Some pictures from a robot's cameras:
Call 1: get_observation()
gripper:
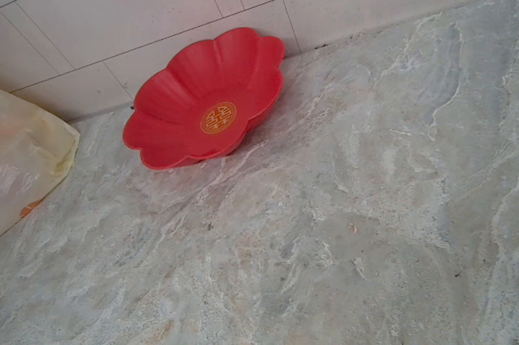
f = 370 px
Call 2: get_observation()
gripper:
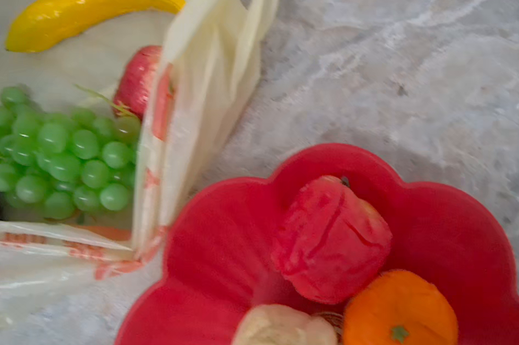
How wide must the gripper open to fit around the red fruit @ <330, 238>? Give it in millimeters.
64
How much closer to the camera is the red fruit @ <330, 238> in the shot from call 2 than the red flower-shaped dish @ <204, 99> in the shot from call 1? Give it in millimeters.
380
